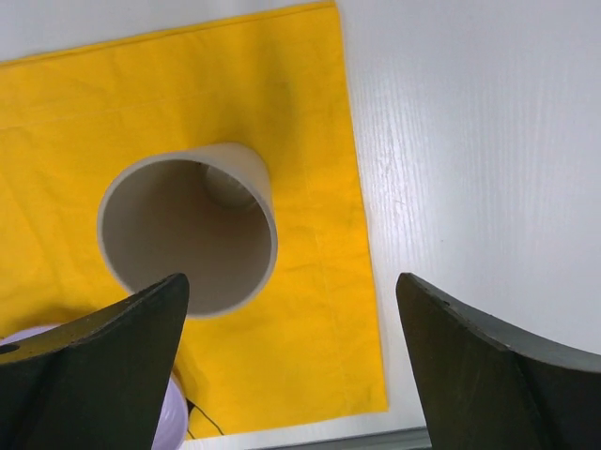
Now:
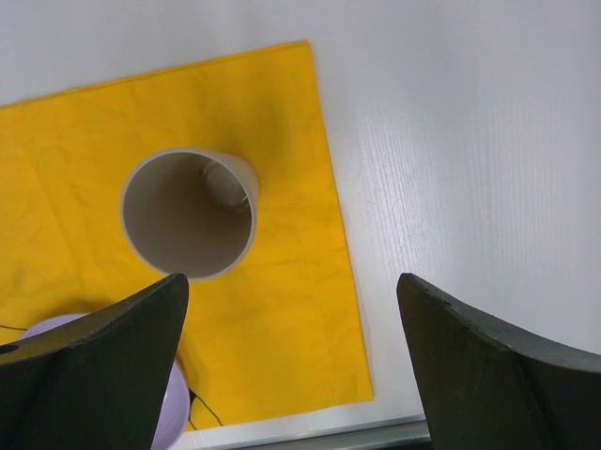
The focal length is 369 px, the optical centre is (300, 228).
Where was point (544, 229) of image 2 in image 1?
[594, 235]
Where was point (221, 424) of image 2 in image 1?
[222, 433]
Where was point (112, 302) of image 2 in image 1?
[96, 309]
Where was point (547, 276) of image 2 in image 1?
[589, 285]
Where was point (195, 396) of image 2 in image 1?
[194, 406]
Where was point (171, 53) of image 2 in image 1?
[160, 13]
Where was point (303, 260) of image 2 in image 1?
[318, 266]
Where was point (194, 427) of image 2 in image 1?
[193, 436]
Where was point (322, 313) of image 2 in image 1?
[337, 323]
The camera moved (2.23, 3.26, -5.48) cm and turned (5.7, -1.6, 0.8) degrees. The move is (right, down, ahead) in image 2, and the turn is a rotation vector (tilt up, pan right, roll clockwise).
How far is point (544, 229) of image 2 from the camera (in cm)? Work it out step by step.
In image 1: (594, 235)
Lens distortion: small
Without the rotation = (594, 235) rotated by (-5.7, 1.6, -0.8) degrees = (614, 268)
Disparity in x = 614 − 544 = 70 px
Pixels from centre = 614 − 300 = 314 px
Depth = (focal length × move right − pixels from centre × move ahead) / disparity = (369 × 2.23 − 314 × (-5.48)) / 70 = (822.87 − (-1720.72)) / 70 = 2543.59 / 70 = 36.3 cm
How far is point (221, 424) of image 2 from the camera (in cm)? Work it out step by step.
In image 1: (222, 433)
Lens distortion: small
Without the rotation = (222, 433) rotated by (-5.7, 1.6, -0.8) degrees = (231, 484)
Disparity in y = 484 − 424 = 60 px
Pixels from centre = 484 − 228 = 256 px
Depth = (focal length × move down − pixels from centre × move ahead) / disparity = (369 × 3.26 − 256 × (-5.48)) / 60 = (1202.94 − (-1402.88)) / 60 = 2605.82 / 60 = 43.4 cm
